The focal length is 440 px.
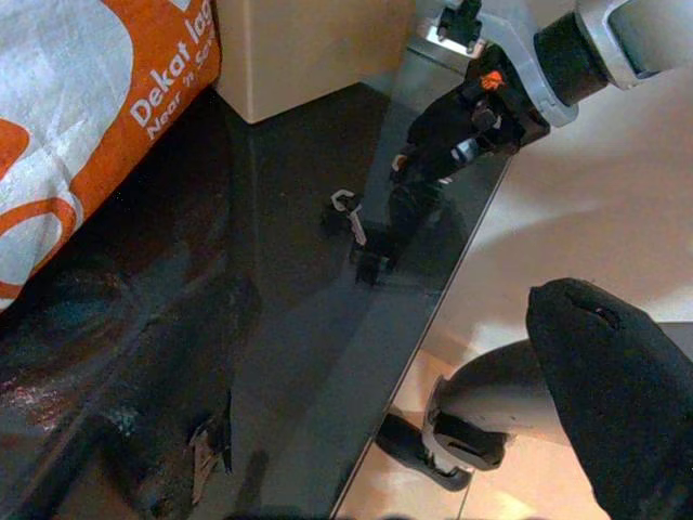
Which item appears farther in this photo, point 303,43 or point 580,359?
point 303,43

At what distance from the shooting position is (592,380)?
0.079 meters

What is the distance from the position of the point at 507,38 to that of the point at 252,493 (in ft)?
0.904

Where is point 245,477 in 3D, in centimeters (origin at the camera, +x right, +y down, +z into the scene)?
(-5.3, 11.0, 22.3)

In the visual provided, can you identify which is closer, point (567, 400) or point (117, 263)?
point (567, 400)

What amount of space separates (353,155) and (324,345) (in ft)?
0.535

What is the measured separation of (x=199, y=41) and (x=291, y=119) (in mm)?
100

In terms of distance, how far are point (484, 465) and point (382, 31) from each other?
1.608ft

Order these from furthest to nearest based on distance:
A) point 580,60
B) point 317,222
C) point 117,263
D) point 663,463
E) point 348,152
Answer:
point 348,152 → point 317,222 → point 117,263 → point 580,60 → point 663,463

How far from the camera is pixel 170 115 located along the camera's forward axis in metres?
0.283

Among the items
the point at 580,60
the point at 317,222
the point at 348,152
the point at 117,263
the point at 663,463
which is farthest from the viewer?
the point at 348,152

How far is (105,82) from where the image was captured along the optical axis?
0.223 m

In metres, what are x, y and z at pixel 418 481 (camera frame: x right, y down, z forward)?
(0.138, 0.449, 0.895)

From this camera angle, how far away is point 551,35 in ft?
0.802

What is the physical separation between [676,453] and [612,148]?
46.4 centimetres

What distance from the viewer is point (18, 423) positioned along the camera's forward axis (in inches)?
8.61

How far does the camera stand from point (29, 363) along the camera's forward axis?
0.233m

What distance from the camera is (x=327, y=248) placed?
0.305 metres

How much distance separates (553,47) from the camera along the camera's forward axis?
0.797 feet

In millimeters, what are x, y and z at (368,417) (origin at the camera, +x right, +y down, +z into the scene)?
(10, 90, 253)

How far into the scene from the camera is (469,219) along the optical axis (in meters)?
0.344

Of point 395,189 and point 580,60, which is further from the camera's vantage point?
point 395,189

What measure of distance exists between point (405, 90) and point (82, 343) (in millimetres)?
337
